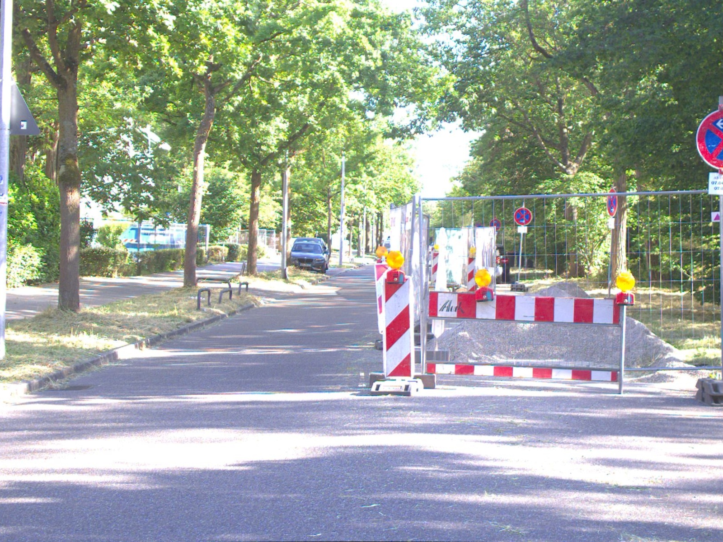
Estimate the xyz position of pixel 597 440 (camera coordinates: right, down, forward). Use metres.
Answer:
(1.86, 1.33, 12.20)

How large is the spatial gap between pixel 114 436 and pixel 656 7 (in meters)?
13.5

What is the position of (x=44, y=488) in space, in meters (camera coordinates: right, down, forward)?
(-2.00, 1.36, 9.74)

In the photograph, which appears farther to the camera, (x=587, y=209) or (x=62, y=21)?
(x=587, y=209)

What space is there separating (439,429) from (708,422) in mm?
2642

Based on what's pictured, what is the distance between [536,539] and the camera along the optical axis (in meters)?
7.97

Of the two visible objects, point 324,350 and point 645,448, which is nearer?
point 645,448

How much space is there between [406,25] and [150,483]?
32.9m

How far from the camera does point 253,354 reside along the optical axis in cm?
2138

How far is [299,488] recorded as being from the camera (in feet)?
31.6

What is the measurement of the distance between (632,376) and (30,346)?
7.94 metres

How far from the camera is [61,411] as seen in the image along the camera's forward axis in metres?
14.7

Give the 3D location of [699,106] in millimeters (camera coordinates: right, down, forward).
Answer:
(6012, -2911, 27578)

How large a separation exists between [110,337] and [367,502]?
46.4 ft

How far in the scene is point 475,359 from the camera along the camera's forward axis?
745 inches

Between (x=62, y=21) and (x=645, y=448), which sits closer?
(x=645, y=448)

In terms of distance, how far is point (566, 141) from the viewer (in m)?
62.8

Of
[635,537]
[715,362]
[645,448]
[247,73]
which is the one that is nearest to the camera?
[635,537]

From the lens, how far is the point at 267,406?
14866 mm

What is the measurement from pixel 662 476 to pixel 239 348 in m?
13.2

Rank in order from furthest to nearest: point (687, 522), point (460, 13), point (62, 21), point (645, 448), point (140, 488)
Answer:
point (460, 13) → point (62, 21) → point (645, 448) → point (140, 488) → point (687, 522)

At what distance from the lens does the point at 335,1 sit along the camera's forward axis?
4188cm

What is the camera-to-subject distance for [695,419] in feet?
45.8
